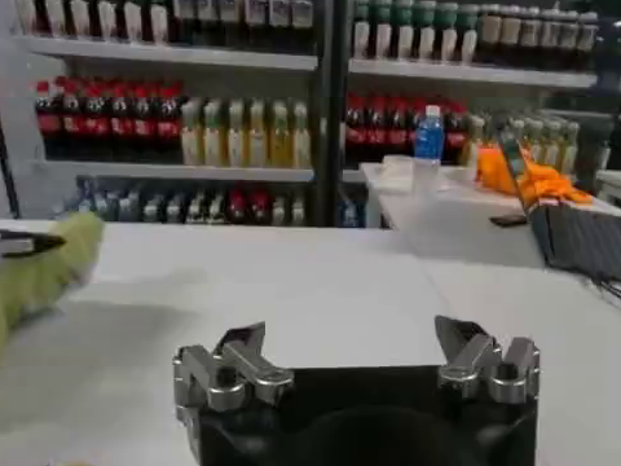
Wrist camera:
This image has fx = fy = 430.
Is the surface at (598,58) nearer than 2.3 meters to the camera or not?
Yes.
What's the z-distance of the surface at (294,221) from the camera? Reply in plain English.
The surface at (294,221) lies at roughly 1.53 meters from the camera.
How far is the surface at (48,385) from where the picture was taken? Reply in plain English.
Looking through the camera, the surface at (48,385) is about 0.39 meters away.
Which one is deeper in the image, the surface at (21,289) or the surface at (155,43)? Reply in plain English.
As for the surface at (155,43) and the surface at (21,289), the farther away is the surface at (155,43).
